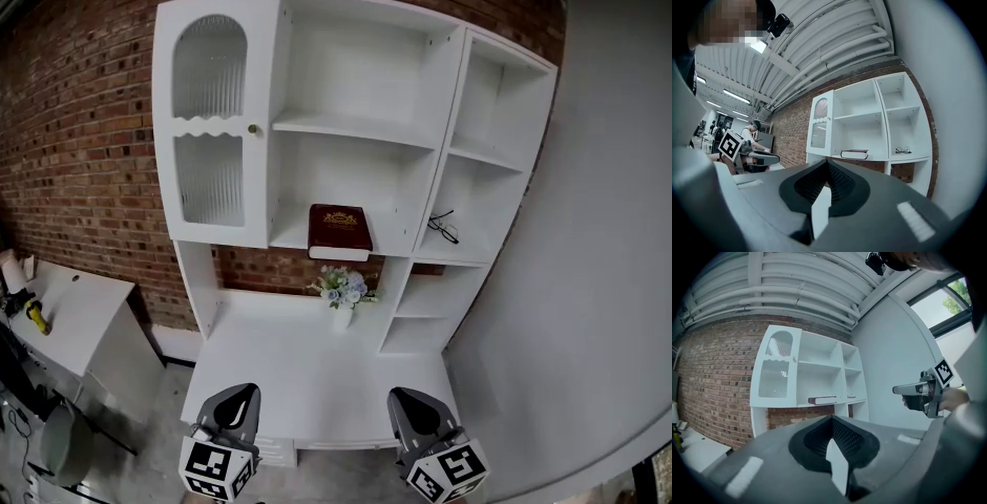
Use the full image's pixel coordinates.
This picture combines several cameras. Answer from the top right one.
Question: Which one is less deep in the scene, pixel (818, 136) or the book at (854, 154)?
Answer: book at (854, 154)

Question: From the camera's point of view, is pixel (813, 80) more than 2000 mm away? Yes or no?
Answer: no

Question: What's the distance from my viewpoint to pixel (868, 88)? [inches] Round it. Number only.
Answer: 25

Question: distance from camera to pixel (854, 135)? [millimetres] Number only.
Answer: 737

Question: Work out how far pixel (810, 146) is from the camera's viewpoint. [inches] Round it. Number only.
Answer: 28

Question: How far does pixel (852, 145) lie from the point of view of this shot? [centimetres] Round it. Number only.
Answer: 72

